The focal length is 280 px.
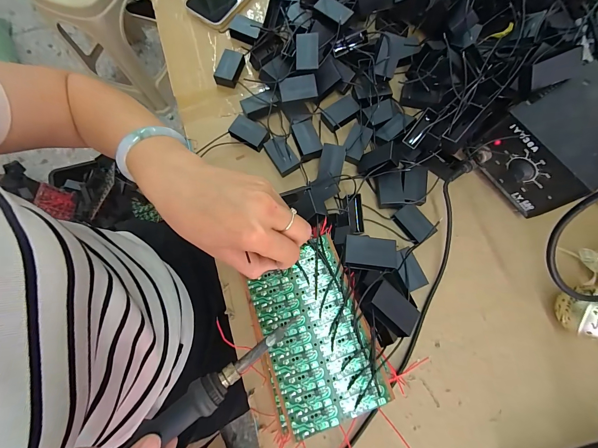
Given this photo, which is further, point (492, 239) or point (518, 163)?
point (492, 239)

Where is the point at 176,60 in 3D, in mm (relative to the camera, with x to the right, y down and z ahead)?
(-182, -243, 421)

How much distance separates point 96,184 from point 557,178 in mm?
981

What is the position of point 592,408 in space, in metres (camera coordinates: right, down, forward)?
(0.317, 0.199, 0.306)

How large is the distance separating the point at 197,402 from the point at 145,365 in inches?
6.83

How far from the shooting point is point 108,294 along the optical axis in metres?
0.275

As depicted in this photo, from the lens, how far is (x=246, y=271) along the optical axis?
250mm

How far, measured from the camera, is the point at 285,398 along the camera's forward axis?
24.7cm

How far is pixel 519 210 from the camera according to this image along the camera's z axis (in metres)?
0.350

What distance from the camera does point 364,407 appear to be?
9.63 inches

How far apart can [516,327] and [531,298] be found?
0.130 feet

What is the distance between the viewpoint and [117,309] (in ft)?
0.933

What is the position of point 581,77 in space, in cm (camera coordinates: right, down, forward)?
(30.9, -16.0, 31.0)

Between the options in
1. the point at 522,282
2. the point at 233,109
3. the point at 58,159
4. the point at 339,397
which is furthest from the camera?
the point at 58,159

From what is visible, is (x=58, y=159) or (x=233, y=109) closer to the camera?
(x=233, y=109)

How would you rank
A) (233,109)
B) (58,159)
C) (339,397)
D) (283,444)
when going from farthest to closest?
1. (58,159)
2. (233,109)
3. (283,444)
4. (339,397)

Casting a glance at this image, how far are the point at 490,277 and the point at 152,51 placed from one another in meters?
1.632

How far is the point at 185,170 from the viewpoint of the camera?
216mm

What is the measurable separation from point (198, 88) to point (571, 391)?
0.593 metres

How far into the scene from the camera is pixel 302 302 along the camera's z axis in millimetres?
270

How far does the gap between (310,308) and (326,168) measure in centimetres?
18.6

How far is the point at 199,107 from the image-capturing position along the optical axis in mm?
401

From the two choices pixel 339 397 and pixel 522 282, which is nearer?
pixel 339 397
